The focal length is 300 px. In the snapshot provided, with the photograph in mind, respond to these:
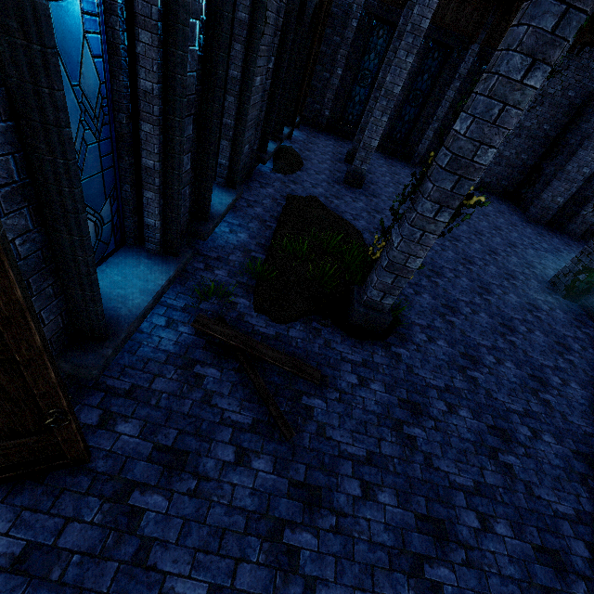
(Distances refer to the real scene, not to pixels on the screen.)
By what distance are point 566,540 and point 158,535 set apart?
4.77 m

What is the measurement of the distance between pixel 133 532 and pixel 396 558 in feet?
8.40

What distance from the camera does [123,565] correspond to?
2.45 metres

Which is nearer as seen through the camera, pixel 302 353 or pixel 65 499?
pixel 65 499

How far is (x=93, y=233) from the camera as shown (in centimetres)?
349

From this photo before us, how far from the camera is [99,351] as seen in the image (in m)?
3.08

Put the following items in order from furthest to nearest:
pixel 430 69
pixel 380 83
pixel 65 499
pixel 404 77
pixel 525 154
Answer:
pixel 525 154, pixel 430 69, pixel 380 83, pixel 404 77, pixel 65 499

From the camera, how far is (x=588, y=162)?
549 inches

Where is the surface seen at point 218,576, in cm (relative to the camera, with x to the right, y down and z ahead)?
(-68, 241, 256)

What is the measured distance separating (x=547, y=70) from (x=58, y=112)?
4.31 meters

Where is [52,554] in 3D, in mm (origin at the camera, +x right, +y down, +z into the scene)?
(-1957, 2061, 2377)

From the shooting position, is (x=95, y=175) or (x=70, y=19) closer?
(x=70, y=19)

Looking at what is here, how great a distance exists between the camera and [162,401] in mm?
3502

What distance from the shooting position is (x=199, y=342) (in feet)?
13.9

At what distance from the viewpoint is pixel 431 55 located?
15125 millimetres

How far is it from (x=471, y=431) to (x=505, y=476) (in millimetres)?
644

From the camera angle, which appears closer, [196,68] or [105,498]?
[105,498]

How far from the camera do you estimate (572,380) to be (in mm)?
6207

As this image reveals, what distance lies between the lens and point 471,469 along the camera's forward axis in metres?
4.02

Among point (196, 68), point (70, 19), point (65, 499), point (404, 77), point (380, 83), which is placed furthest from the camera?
point (380, 83)

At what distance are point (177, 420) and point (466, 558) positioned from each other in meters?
3.49

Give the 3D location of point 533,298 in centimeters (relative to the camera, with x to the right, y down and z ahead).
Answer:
(692, 4, 870)

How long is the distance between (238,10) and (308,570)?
7550 mm
